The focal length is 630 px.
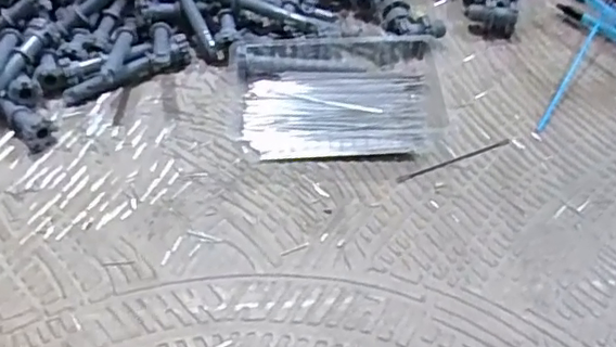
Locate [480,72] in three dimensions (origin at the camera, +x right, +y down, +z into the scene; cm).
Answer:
(12.8, -7.5, 46.8)

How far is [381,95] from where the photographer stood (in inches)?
17.71

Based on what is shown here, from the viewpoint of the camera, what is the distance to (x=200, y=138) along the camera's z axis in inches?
16.90

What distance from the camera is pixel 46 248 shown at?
1.223 feet

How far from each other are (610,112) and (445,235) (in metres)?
0.17

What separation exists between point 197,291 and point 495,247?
6.83 inches

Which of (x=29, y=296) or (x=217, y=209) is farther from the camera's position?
(x=217, y=209)

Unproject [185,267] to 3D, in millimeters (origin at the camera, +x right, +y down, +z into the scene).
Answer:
(-70, 54, 364)

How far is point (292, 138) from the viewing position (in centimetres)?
43.0

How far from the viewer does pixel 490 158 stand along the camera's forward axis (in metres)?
0.41

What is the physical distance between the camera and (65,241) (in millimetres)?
375

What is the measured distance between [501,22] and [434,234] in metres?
0.20

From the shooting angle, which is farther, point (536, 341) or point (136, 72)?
point (136, 72)

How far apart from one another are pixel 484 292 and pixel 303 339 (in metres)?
0.10

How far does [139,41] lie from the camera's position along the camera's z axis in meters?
0.47

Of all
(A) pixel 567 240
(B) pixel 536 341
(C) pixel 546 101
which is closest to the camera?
(B) pixel 536 341

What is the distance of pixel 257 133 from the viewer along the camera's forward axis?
431mm

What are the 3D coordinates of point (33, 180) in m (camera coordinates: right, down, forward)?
(-0.176, 0.005, 0.405)

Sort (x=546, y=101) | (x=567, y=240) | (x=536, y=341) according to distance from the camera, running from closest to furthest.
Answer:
(x=536, y=341) < (x=567, y=240) < (x=546, y=101)

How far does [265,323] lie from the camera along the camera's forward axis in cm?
34.0

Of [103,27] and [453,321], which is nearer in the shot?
[453,321]

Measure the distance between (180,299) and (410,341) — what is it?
0.13 m

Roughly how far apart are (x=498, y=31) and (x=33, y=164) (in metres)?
0.36
